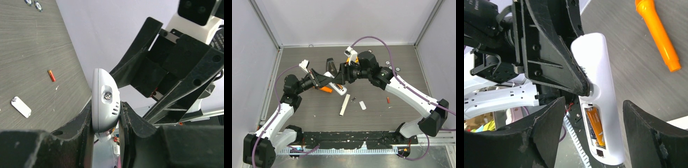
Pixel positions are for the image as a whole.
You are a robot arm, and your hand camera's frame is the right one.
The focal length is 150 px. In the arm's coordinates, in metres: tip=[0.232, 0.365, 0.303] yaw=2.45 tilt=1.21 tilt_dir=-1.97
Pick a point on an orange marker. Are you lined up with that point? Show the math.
Orange marker: at (657, 33)
Spot straight below the gripper: (594, 101)
Offset right in the picture ≈ 0.009 m
Offset up in the picture ≈ 0.193 m
Picture right, in the arm's axes = (cos(yaw), sin(yaw)) = (cos(2.45), sin(2.45)) = (-0.770, 0.638)
Picture up, in the arm's axes = (-sin(yaw), cos(yaw)) = (-0.638, -0.770)
Move = offset right · picture right + offset up · picture up = 0.009 · (-0.770, 0.638) + 0.193 · (-0.638, -0.770) = (-0.130, -0.143) m
New position = tip + move = (0.232, 0.365) + (-0.130, -0.143) = (0.102, 0.222) m
Length of the move = √((-0.130)² + (-0.143)²) = 0.193 m
Lined up (within 0.02 m)? 0.193 ≥ 0.02, so no
